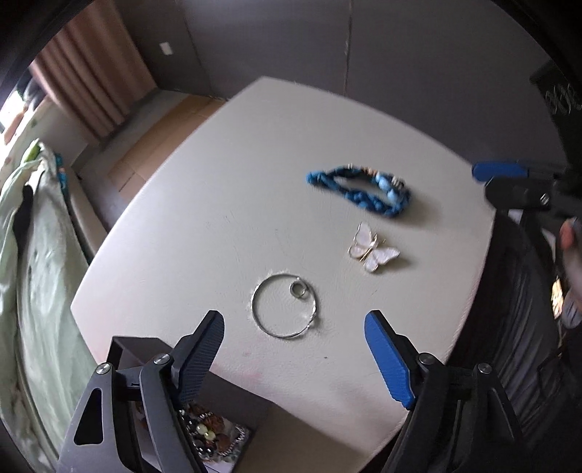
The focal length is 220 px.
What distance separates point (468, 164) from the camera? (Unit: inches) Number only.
7.3
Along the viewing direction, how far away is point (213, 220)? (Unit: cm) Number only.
19.4
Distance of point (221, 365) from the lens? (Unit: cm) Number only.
15.5
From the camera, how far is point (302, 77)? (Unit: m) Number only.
0.566
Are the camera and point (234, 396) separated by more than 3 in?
Yes
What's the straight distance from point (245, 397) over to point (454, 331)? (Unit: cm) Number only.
17.2
